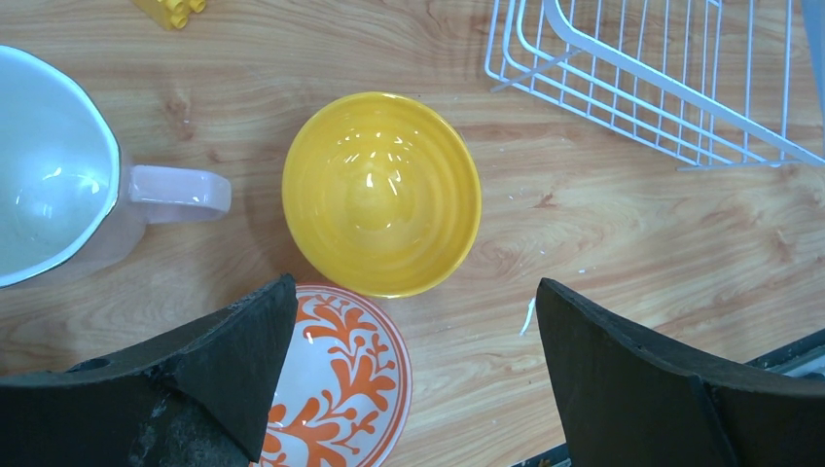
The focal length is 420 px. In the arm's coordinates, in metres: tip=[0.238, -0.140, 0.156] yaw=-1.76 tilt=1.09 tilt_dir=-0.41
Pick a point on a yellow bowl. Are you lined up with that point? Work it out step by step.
Yellow bowl: at (382, 187)
Spot straight below the gripper: (352, 291)
Error right in the image ≈ 0.026 m
Error up in the image ≈ 0.070 m
Image right, in the arm's axes = (cos(yaw), sin(yaw)) = (cos(-1.76), sin(-1.76)) = (-0.188, -0.982)
Image up, in the arm's axes = (-sin(yaw), cos(yaw)) = (0.982, -0.188)
Move = error right · image right + error up · image up = 0.026 · (-0.188, -0.982) + 0.070 · (0.982, -0.188) = (0.064, -0.039) m
Target = tip + move = (0.238, -0.140) + (0.064, -0.039) = (0.302, -0.179) m
Length of the move = √(0.064² + (-0.039)²) = 0.075 m
Lined up (within 0.02 m)? 0.075 ≥ 0.02, so no
